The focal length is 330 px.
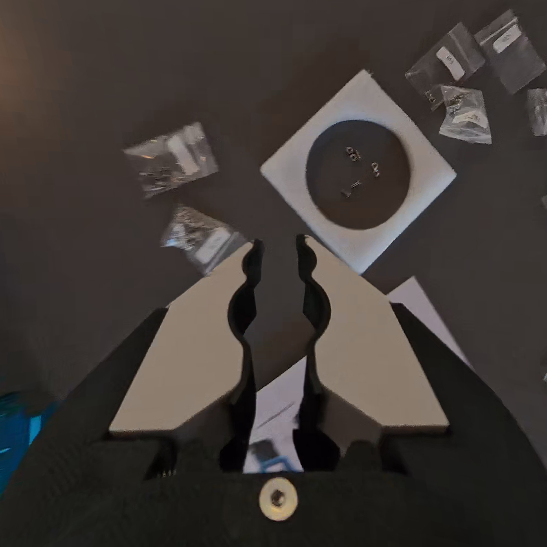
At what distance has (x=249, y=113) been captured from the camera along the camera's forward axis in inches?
10.37

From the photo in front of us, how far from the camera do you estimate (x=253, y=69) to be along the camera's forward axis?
0.263 m

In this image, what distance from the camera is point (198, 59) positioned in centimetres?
25.9

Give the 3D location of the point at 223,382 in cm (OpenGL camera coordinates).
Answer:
(-1.1, -2.4, -7.3)

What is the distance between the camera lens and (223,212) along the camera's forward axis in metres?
0.263

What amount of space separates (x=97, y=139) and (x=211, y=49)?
0.373 feet

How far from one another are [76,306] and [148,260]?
64mm

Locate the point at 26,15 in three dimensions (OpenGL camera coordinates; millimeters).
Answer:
(-183, 193, -249)

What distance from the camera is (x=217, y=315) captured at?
9.3cm

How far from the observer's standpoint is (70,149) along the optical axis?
0.830 ft

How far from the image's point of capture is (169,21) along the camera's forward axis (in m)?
0.257

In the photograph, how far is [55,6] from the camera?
25.0 cm

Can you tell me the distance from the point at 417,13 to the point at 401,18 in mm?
15

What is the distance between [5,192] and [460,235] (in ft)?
1.194

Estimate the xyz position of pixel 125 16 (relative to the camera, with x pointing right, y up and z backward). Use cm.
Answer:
(-11.3, 19.8, -25.5)

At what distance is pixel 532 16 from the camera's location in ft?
0.923
